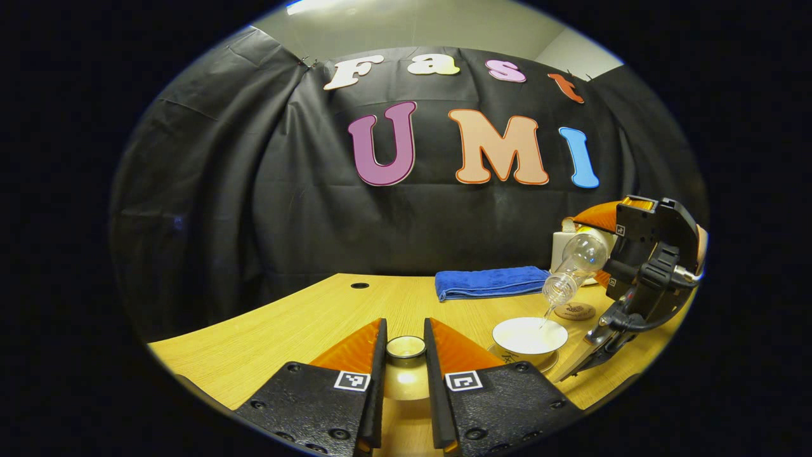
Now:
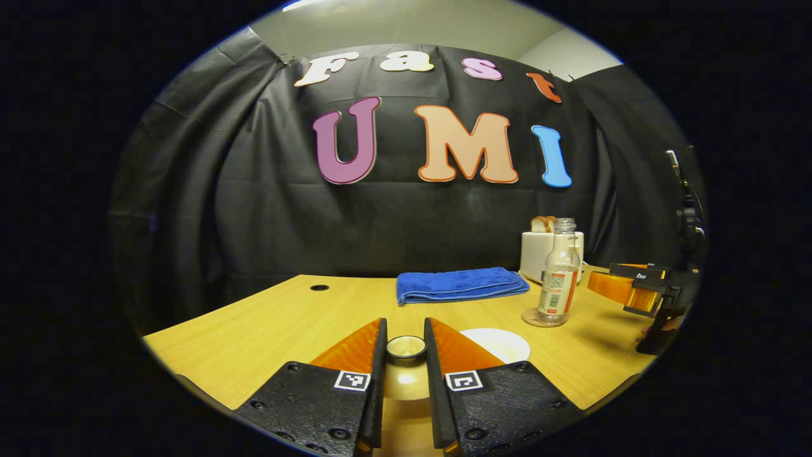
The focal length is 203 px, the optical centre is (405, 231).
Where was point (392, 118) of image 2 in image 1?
[427, 122]
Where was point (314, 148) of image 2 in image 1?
[351, 151]
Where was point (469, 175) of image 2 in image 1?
[503, 177]
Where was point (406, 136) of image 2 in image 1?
[442, 139]
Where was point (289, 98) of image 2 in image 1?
[320, 101]
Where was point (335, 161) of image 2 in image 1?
[373, 164]
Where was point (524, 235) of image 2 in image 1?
[555, 234]
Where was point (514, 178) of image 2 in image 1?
[545, 179]
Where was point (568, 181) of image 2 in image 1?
[596, 182]
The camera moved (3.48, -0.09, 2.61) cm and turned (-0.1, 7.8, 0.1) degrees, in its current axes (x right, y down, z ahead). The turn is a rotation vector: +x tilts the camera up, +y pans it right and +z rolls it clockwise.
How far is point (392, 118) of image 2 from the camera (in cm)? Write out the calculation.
In image 1: (427, 122)
Lens distortion: too large to triangulate
Estimated depth ~ 62.0 cm
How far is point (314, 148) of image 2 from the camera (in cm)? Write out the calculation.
In image 1: (351, 151)
Lens distortion: too large to triangulate
Estimated depth ~ 63.3 cm
